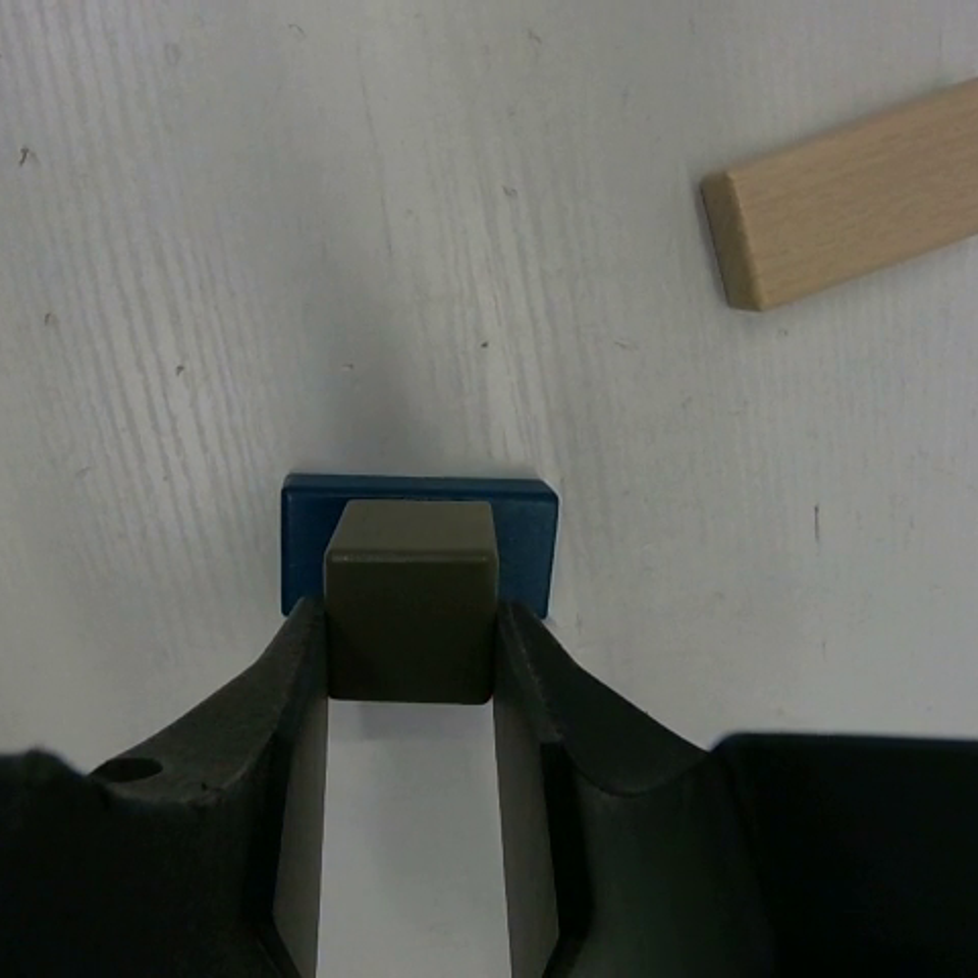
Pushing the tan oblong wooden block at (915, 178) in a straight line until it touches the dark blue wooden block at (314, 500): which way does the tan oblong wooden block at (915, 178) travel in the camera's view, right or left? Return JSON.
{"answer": "left"}

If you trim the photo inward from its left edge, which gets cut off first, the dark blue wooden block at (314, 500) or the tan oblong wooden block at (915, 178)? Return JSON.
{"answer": "the dark blue wooden block"}

